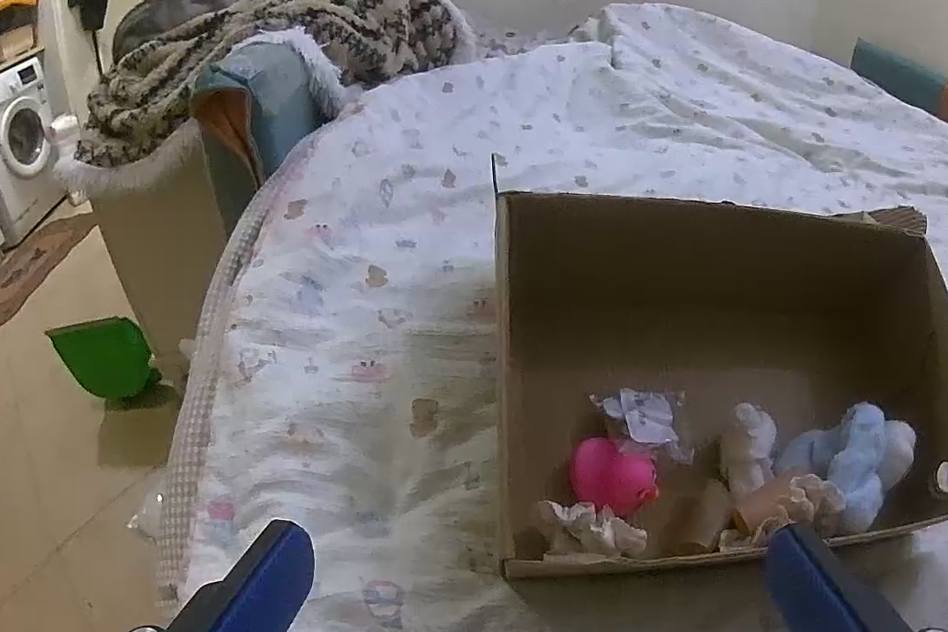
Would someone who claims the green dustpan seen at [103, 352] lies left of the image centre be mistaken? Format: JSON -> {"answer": "no"}
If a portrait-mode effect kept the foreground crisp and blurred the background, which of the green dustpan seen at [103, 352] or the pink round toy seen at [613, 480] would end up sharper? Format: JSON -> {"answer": "the pink round toy"}
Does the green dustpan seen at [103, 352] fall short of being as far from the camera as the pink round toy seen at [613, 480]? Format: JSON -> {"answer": "no"}
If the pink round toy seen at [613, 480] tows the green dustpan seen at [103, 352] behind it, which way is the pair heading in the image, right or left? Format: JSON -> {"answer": "right"}
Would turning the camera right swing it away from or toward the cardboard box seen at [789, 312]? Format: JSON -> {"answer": "toward"}
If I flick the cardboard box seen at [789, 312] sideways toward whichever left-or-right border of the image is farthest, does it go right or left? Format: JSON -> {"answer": "left"}
